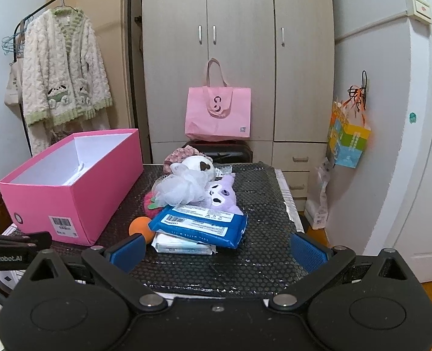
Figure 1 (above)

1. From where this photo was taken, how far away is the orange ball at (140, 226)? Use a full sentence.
The range from the camera to the orange ball at (140, 226) is 30.5 centimetres.
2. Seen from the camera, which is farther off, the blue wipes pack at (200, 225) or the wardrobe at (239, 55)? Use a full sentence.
Out of the blue wipes pack at (200, 225) and the wardrobe at (239, 55), the one further from the camera is the wardrobe.
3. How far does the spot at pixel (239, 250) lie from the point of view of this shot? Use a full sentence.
The spot at pixel (239, 250) lies at roughly 30.5 centimetres from the camera.
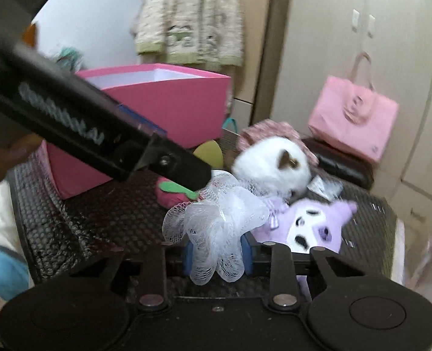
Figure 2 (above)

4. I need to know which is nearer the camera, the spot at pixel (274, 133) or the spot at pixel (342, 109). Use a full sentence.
From the camera's viewpoint, the closer of the spot at pixel (274, 133) and the spot at pixel (342, 109) is the spot at pixel (274, 133).
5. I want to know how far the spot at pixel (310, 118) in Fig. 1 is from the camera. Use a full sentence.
The camera sees the spot at pixel (310, 118) in Fig. 1 at a depth of 116.7 centimetres.
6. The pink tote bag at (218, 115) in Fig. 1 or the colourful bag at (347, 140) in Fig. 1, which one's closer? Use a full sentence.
Looking at the colourful bag at (347, 140) in Fig. 1 and the pink tote bag at (218, 115) in Fig. 1, the camera sits closer to the colourful bag.
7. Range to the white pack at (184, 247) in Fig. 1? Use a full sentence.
The camera is separated from the white pack at (184, 247) in Fig. 1 by 29.3 centimetres.
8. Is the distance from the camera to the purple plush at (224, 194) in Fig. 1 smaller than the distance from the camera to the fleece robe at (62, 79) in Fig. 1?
yes
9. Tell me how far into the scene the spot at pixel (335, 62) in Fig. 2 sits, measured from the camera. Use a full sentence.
The distance between the camera and the spot at pixel (335, 62) in Fig. 2 comes out to 77.3 centimetres.
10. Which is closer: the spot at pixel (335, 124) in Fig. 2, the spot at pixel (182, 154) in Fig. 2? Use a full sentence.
The spot at pixel (335, 124) in Fig. 2 and the spot at pixel (182, 154) in Fig. 2 differ in depth, and the closer of them is the spot at pixel (182, 154) in Fig. 2.
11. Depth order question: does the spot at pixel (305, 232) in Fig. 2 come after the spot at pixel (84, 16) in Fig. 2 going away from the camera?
no
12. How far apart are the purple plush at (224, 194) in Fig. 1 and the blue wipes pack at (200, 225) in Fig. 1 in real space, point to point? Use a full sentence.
In the real scene, the purple plush at (224, 194) in Fig. 1 and the blue wipes pack at (200, 225) in Fig. 1 are separated by 9.0 centimetres, point to point.
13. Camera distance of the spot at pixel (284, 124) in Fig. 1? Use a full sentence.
The z-distance from the camera to the spot at pixel (284, 124) in Fig. 1 is 118.9 centimetres.
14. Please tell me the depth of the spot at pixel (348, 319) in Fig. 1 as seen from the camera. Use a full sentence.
The spot at pixel (348, 319) in Fig. 1 sits 4.1 centimetres from the camera.
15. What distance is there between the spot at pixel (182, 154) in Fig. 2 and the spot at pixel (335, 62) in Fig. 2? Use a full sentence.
A string stretched from the spot at pixel (182, 154) in Fig. 2 to the spot at pixel (335, 62) in Fig. 2 would measure 96.0 centimetres.
